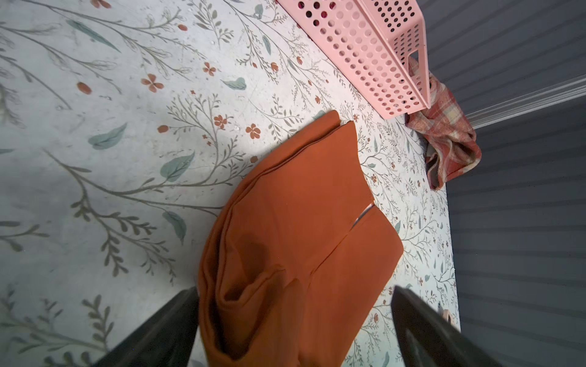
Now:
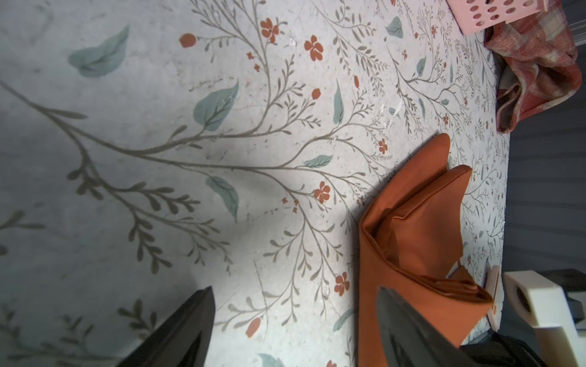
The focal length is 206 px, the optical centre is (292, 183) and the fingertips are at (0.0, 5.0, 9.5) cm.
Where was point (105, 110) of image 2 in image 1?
[103, 167]
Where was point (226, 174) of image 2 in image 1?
[179, 210]
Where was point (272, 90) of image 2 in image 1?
[219, 157]
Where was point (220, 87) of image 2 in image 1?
[181, 155]
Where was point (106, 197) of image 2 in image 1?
[92, 220]
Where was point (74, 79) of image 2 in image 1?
[88, 151]
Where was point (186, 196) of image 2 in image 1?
[146, 223]
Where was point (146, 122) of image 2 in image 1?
[127, 175]
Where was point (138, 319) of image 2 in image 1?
[95, 310]
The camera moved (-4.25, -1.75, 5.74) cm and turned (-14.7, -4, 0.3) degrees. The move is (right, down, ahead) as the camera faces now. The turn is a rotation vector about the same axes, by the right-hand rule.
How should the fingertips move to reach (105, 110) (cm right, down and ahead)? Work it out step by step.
Same point in image 1: (103, 167)
Lens distortion: small
Without the rotation = (103, 167) rotated by (14.7, 4, -0.3) degrees = (119, 115)
Parallax in x = 119 - 105 = 14 px
Pixels from centre = 119 - 292 = -173 px
Depth = (focal length * move right - pixels from centre * move ahead) / parallax = (206 * (-4.25) - (-173) * 5.74) / 14 = (-875.5 - (-993.02)) / 14 = 117.52 / 14 = 8.4 cm
Right of the camera ~ -7.6 cm
Down from the camera ~ -2.8 cm
From the fingertips = (right, down, depth) - fingertips = (-7.6, -2.8, 8.4) - (0.0, 5.0, 9.5) = (-7.6, -7.8, -1.1) cm
Between the fingers? no
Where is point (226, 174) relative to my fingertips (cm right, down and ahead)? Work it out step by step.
Same point in image 1: (179, 210)
Lens distortion: small
Without the rotation = (179, 210) rotated by (14.7, 4, -0.3) degrees = (197, 157)
Parallax in x = 197 - 226 = -29 px
Pixels from centre = 197 - 292 = -95 px
Depth = (focal length * move right - pixels from centre * move ahead) / parallax = (206 * (-4.25) - (-95) * 5.74) / (-29) = (-875.5 - (-545.3)) / (-29) = -330.2 / (-29) = 11.4 cm
Right of the camera = (x - centre x) * depth / focal length = (226 - 292) * 11.4 / 206 = -3.7 cm
Down from the camera = (y - centre y) * depth / focal length = (174 - 183) * 11.4 / 206 = -0.5 cm
From the fingertips = (right, down, depth) - fingertips = (-3.7, -0.5, 11.4) - (0.0, 5.0, 9.5) = (-3.7, -5.5, 1.9) cm
Between the fingers? no
